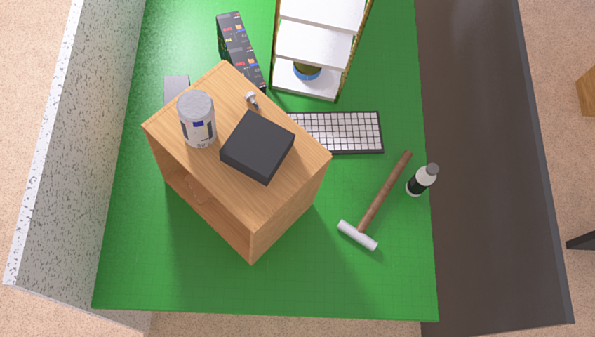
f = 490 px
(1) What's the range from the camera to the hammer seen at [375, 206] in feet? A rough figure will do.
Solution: 4 feet from the camera.
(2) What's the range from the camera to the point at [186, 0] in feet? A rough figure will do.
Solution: 5 feet from the camera.
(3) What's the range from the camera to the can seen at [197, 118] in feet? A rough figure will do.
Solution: 3 feet from the camera.
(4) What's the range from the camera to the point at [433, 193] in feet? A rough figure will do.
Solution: 6 feet from the camera.
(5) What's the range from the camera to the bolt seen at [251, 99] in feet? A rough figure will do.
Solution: 3 feet from the camera.
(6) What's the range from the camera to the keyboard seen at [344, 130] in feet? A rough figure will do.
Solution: 4 feet from the camera.
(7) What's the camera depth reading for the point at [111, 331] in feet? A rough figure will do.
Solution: Roughly 6 feet from the viewpoint.
